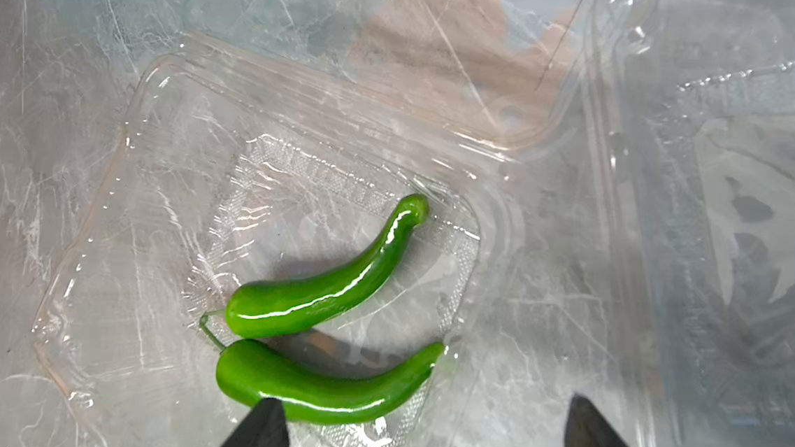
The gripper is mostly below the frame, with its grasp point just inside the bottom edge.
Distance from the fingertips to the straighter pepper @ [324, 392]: 10.6 cm.
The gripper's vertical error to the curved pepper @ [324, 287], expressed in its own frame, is 4.4 cm down.
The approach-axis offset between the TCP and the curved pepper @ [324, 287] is 8.8 cm.
